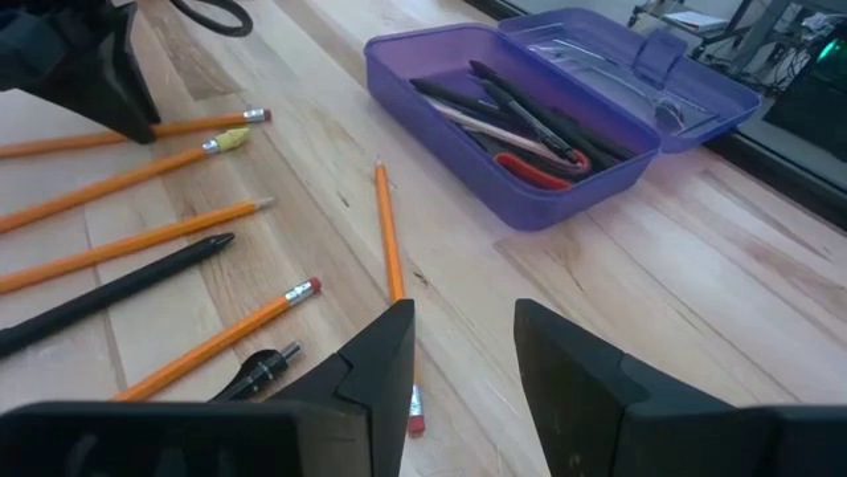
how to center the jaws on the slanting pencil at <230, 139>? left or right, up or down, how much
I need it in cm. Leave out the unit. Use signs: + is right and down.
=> [-14.5, -1.8]
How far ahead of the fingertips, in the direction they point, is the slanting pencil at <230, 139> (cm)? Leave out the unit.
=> 20.5
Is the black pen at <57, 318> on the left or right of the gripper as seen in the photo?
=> left
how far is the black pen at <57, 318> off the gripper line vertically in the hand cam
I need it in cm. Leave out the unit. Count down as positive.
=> 4.5
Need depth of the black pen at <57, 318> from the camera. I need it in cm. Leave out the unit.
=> 19.4
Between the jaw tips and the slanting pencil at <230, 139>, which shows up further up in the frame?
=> the slanting pencil at <230, 139>
